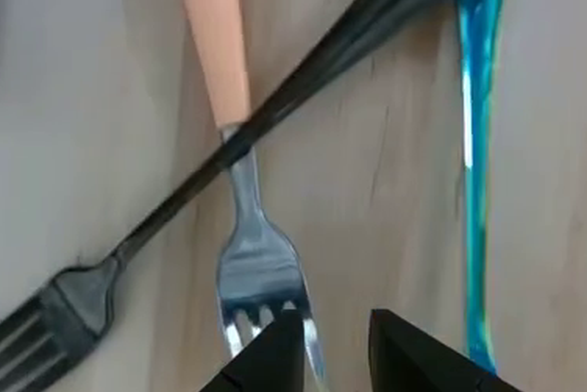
best vertical move in the frame to get closer to the orange-handled fork at (x=227, y=113): up
For the teal fork at (x=476, y=160) to get to the dark fork at (x=192, y=191), it must be dragged across the image to the left.
In the image, the sideways direction away from the orange-handled fork at (x=227, y=113) for the gripper is right.
Vertical direction in the photo, the dark fork at (x=192, y=191) to the orange-handled fork at (x=227, y=113): up.
